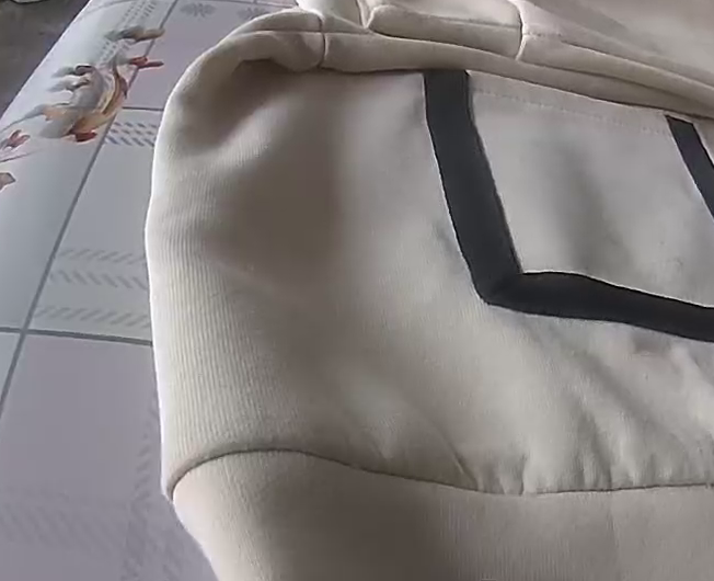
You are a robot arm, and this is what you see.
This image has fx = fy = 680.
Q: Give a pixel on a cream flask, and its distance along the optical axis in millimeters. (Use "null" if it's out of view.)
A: null
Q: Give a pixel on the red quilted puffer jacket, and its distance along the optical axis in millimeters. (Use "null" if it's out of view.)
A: null
Q: In the actual world, the beige jacket at <598, 400> is how far from the spot at <419, 505>? No need to be exact. (Use "null" if it's out of view.)
A: 53mm
